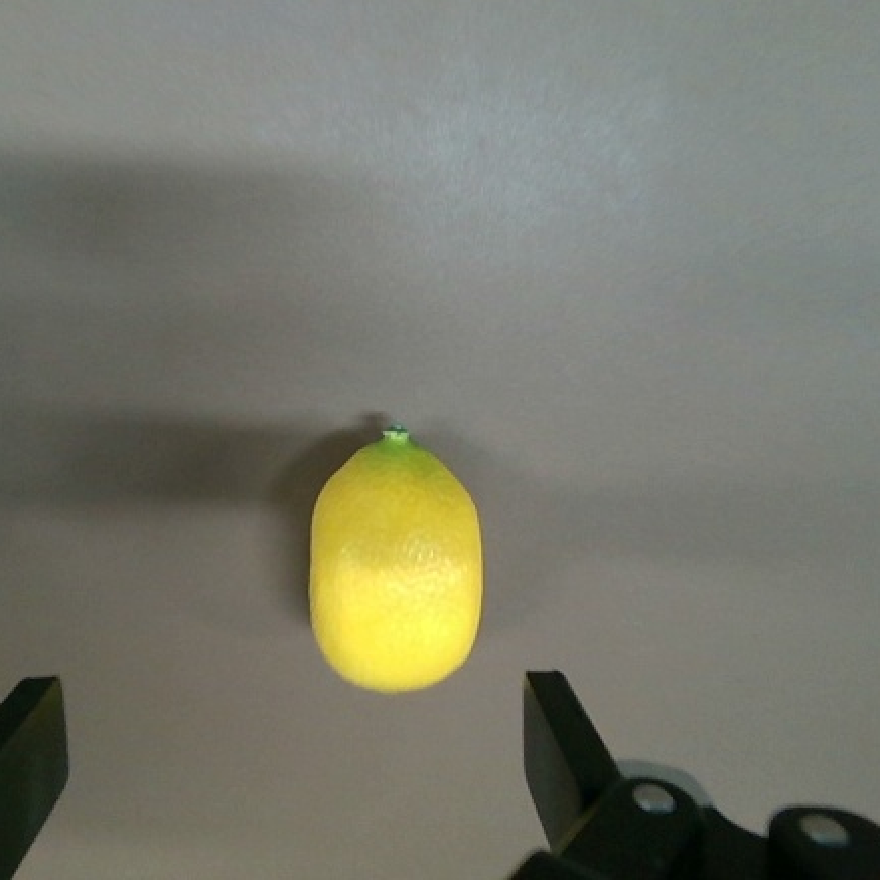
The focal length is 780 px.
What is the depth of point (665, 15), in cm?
25.4
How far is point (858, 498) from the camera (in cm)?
30.3
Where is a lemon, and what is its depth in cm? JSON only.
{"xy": [395, 562], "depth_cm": 24.1}
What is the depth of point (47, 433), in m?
0.283
